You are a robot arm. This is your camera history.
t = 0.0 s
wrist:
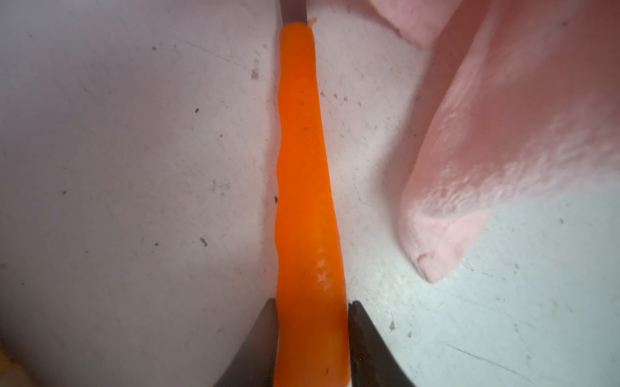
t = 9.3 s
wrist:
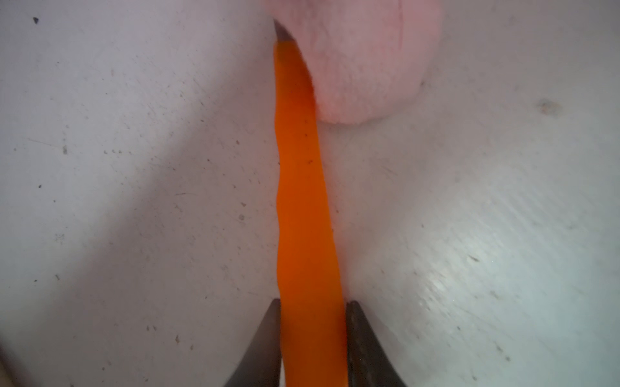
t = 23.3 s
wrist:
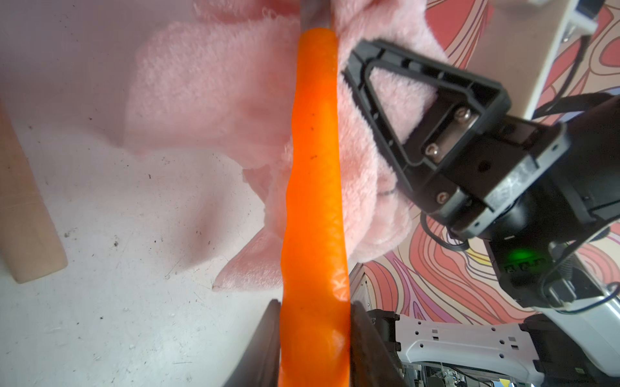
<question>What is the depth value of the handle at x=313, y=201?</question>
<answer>80 mm</answer>
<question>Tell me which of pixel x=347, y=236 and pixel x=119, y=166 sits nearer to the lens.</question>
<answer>pixel x=347, y=236</answer>
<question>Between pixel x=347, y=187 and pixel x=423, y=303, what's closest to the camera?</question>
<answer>pixel x=347, y=187</answer>
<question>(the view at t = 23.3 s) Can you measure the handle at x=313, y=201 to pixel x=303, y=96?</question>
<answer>40 mm</answer>
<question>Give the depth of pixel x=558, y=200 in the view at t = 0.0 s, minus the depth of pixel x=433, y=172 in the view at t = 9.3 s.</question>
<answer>24 mm</answer>
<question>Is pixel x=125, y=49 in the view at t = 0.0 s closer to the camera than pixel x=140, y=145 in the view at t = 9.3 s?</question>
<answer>yep</answer>
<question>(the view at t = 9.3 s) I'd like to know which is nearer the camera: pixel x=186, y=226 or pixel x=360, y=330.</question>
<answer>pixel x=360, y=330</answer>
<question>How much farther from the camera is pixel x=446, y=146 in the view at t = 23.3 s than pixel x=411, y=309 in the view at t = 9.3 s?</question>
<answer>23 mm</answer>
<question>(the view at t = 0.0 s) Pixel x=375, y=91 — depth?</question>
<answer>103 mm</answer>
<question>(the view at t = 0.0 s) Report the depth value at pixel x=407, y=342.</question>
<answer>102 mm</answer>
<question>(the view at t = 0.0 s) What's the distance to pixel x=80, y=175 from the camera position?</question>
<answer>92 mm</answer>
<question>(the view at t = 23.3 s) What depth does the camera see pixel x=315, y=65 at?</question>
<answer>88 mm</answer>
